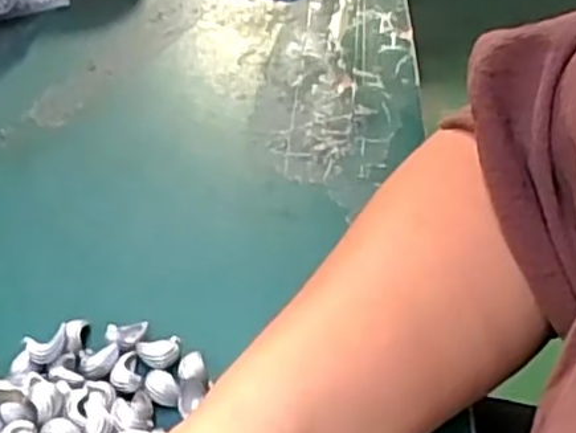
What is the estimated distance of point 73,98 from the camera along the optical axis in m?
0.488

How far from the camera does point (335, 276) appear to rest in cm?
29.5

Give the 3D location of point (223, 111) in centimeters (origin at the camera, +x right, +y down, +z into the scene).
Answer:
(-3.9, -6.3, 46.9)

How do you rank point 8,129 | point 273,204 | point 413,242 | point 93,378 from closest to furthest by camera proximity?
point 413,242 → point 93,378 → point 273,204 → point 8,129

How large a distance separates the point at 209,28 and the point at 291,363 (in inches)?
12.88

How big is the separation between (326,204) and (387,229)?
11.0 cm

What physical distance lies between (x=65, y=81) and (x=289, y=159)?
6.48 inches

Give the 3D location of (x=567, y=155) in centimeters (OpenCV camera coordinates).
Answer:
(10.2, -2.3, 28.9)

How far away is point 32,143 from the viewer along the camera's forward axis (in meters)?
0.466

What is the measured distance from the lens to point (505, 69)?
1.022ft

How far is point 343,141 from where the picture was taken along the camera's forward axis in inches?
17.63

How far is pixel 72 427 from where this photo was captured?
31.2cm

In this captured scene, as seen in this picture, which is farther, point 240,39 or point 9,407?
point 240,39

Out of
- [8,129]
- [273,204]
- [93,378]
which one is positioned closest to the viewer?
[93,378]

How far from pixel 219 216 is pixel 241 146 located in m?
0.048

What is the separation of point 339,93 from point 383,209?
16.6 cm

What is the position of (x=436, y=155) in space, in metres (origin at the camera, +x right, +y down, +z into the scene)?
(0.064, -0.027, 0.339)

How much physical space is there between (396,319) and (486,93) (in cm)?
9.8

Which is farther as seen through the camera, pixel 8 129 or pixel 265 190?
pixel 8 129

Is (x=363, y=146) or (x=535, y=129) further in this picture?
(x=363, y=146)

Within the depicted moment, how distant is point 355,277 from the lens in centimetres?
29.0

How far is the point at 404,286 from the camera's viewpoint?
28.5cm

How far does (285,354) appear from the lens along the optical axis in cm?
25.9
